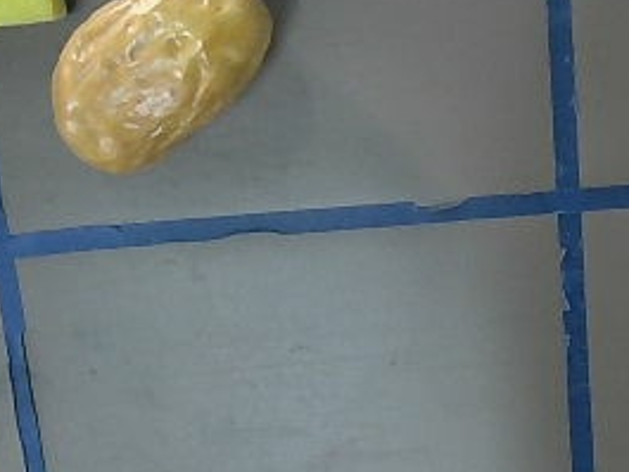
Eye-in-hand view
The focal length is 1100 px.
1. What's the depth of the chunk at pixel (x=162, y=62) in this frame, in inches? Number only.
16.1
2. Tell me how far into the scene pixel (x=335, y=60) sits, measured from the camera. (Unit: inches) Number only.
17.7
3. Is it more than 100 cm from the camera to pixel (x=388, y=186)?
Nope
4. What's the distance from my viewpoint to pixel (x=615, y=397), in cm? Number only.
45.1
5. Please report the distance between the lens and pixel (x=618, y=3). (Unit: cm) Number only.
43.2
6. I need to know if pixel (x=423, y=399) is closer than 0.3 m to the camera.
Nope
